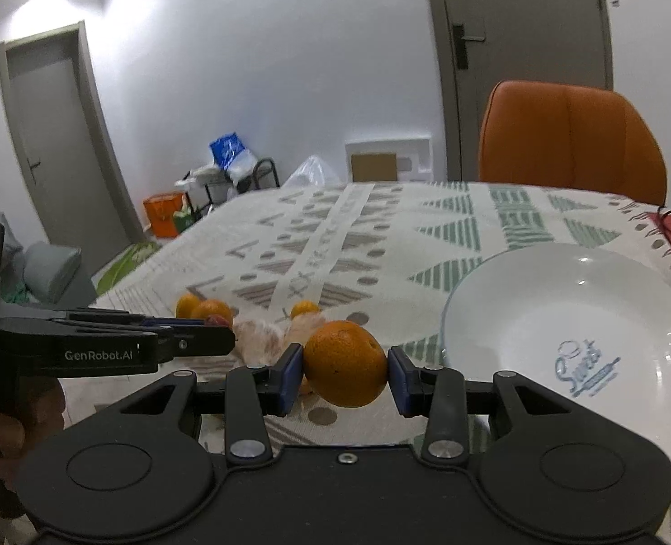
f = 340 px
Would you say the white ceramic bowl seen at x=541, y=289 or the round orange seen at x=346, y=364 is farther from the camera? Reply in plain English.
I think the white ceramic bowl.

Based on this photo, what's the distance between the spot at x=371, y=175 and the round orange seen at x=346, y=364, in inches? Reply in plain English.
Best guess: 66.3 inches.

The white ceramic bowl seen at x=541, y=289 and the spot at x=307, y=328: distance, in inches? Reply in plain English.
They're about 7.3 inches apart.

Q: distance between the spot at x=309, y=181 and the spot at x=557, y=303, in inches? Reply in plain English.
Somewhere around 61.3 inches.

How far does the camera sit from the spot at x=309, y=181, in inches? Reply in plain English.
Roughly 65.8 inches.

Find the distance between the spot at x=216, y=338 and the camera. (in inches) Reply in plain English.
I'd estimate 7.4 inches.

